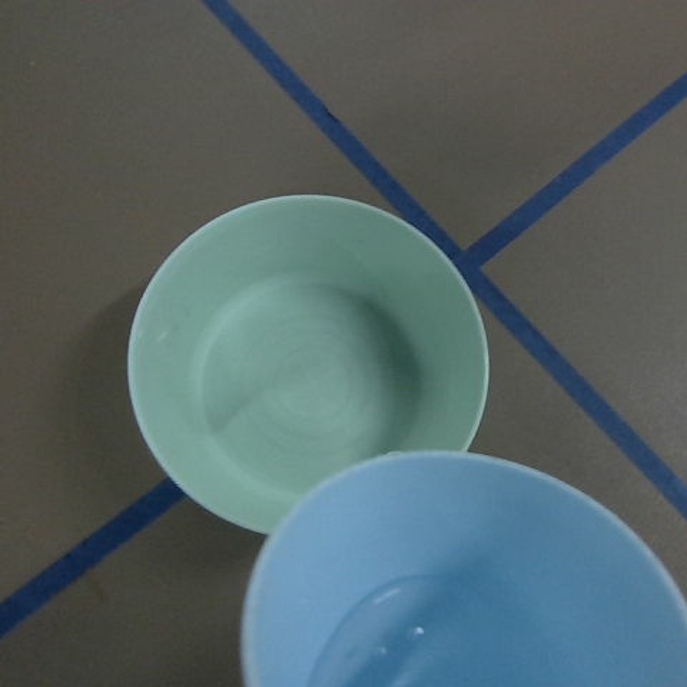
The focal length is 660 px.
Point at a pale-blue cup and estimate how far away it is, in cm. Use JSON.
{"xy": [427, 568], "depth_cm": 17.5}
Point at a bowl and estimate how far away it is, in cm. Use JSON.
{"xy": [309, 339], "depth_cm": 26.0}
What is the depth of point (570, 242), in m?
0.289
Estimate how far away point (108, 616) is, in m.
0.229
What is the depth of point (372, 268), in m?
0.255
